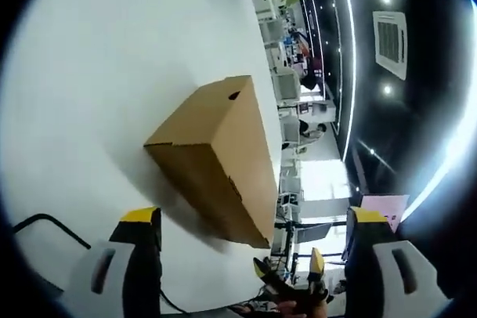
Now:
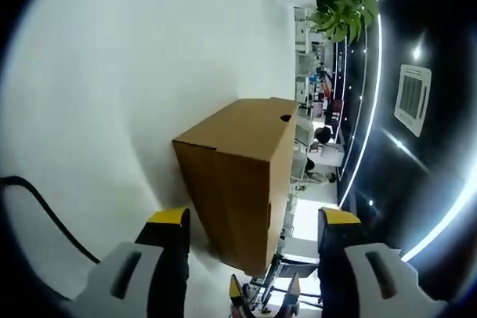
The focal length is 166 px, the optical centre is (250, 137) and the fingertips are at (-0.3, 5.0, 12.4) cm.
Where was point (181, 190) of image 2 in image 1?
[166, 186]
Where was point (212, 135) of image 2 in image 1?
[171, 130]
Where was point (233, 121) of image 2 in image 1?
[189, 112]
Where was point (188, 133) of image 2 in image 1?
[155, 134]
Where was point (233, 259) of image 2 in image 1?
[237, 236]
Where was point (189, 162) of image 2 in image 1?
[161, 159]
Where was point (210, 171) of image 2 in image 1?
[179, 165]
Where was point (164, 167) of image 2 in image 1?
[145, 169]
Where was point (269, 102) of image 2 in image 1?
[223, 83]
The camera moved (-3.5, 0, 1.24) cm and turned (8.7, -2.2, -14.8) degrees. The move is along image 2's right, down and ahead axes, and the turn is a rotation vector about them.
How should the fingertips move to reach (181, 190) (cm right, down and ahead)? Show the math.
Match in image 1: (166, 186)
Lens distortion: too large to triangulate
Depth by eye ≈ 15.4 cm
Right of the camera ≈ -7.2 cm
Down from the camera ≈ 5.4 cm
Offset = (right, down, depth) - fingertips = (-7.2, 5.4, 15.4) - (-0.3, 5.0, 12.4) = (-6.9, 0.4, 3.0) cm
Between the fingers? no
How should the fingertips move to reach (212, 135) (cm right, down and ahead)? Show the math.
Match in image 1: (171, 130)
Lens distortion: too large to triangulate
Depth by eye ≈ 14.1 cm
Right of the camera = (x - centre x) * depth / focal length = (212 - 250) * 14.1 / 166 = -3.2 cm
Down from the camera = (y - centre y) * depth / focal length = (135 - 137) * 14.1 / 166 = -0.2 cm
Offset = (right, down, depth) - fingertips = (-3.2, -0.2, 14.1) - (-0.3, 5.0, 12.4) = (-2.9, -5.2, 1.7) cm
Between the fingers? no
